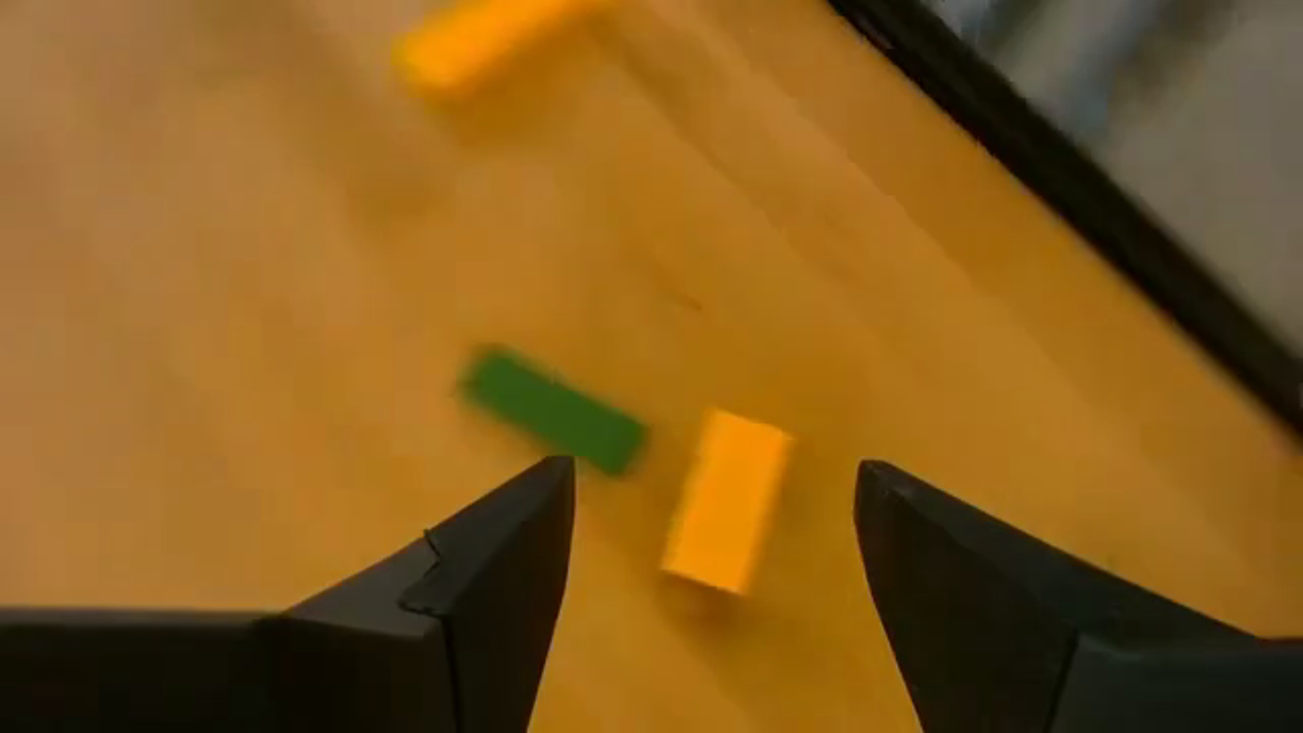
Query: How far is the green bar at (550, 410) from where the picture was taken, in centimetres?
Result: 28.8 cm from the camera.
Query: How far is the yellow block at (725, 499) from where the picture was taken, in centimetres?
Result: 25.5 cm from the camera.
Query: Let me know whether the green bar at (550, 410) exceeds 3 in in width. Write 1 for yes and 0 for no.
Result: 0
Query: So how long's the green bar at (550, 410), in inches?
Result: 3.4 in.
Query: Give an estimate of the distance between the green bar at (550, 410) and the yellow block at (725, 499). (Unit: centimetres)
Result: My estimate is 8.7 cm.
